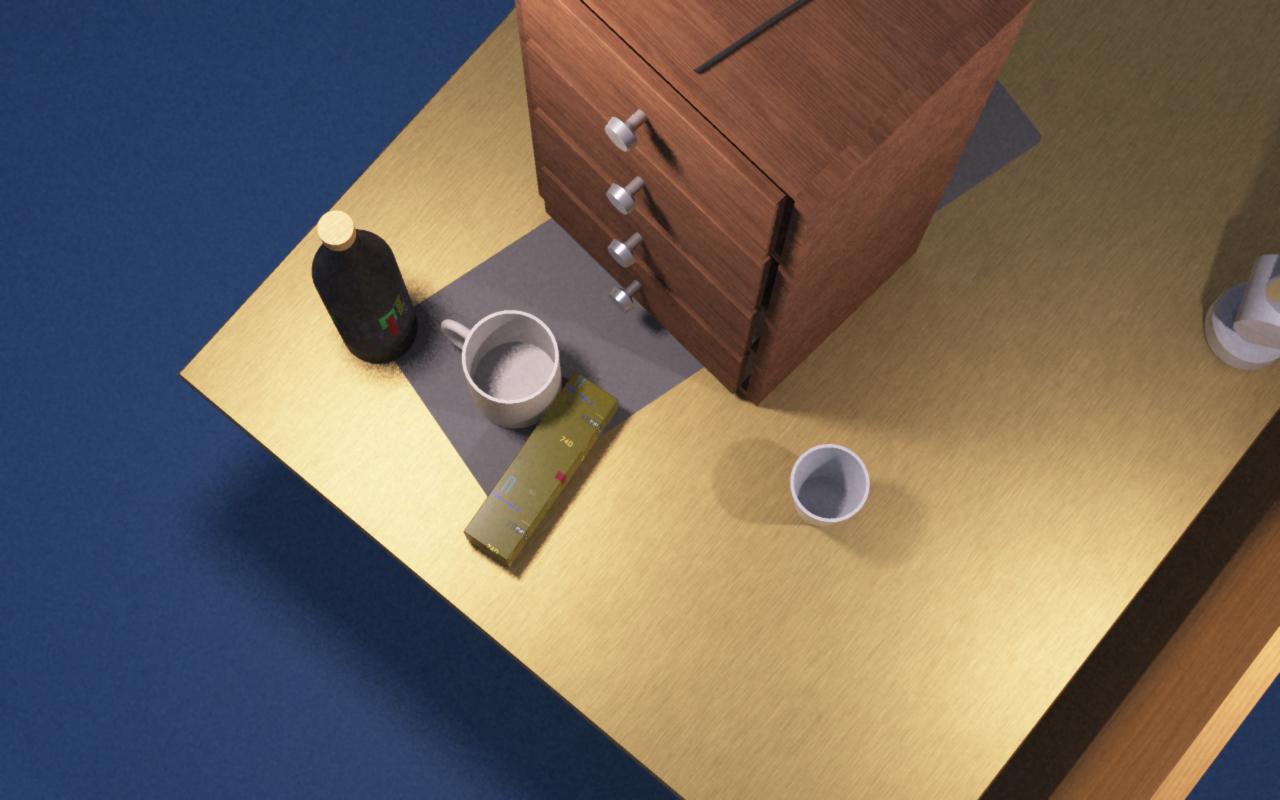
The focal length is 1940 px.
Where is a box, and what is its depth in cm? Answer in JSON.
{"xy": [541, 469], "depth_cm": 184.2}
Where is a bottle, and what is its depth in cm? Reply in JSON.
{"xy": [363, 290], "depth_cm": 170.9}
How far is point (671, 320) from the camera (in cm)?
185.4
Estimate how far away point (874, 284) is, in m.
1.89
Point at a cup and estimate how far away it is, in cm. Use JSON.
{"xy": [828, 484], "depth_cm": 187.8}
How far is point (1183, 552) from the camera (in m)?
2.27
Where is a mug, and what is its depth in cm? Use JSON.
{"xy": [509, 366], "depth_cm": 190.3}
